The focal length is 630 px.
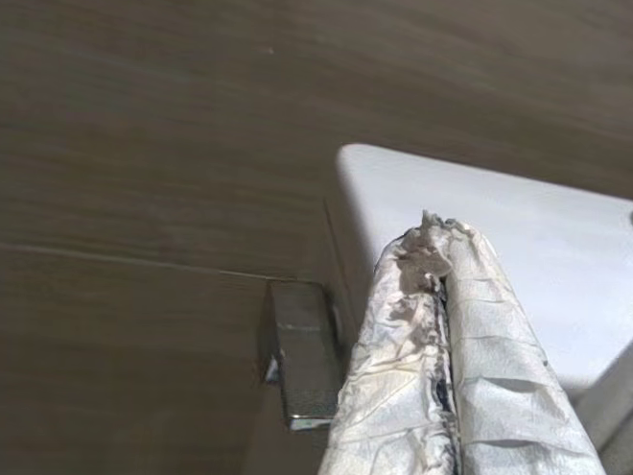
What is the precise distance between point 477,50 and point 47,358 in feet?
1.380

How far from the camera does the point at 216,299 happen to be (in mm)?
519

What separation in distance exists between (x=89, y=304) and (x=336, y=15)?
29.3 centimetres

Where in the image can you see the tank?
(527, 245)

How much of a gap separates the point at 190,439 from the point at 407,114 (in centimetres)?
37.4

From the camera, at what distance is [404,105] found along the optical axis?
44.9 centimetres

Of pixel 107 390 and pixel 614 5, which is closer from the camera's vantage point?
pixel 614 5

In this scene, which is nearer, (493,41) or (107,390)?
(493,41)

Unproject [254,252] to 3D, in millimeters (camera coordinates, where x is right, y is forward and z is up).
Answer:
(-46, 498, -12)

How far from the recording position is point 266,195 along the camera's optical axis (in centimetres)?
47.2

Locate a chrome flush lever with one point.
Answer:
(302, 360)

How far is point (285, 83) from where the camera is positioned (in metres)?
0.429

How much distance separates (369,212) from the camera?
0.868 ft

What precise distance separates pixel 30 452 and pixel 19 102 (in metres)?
0.354

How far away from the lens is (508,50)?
43.7cm

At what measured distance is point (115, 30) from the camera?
0.396m

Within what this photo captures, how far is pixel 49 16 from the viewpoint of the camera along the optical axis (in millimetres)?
387

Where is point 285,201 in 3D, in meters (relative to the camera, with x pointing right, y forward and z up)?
(-0.021, 0.477, 0.027)
